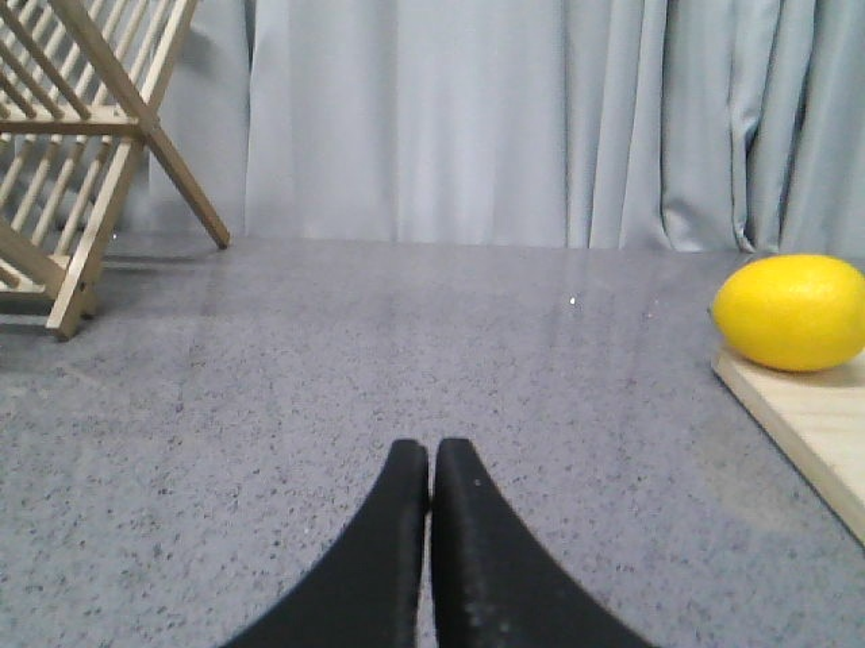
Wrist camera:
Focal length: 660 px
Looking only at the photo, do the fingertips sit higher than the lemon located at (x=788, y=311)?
No.

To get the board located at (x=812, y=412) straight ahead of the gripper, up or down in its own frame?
The gripper should go down.

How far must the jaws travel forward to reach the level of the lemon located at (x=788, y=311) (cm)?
Close to 24.2 cm.

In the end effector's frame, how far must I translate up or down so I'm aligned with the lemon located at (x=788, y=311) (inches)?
You'd move 2.5 in down.

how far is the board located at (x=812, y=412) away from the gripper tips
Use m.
Around 0.305 m to the board located at (x=812, y=412).

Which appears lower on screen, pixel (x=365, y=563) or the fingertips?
In the photo, pixel (x=365, y=563) appears lower than the fingertips.

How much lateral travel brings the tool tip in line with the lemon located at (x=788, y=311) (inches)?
It comes to 7.8 in right.

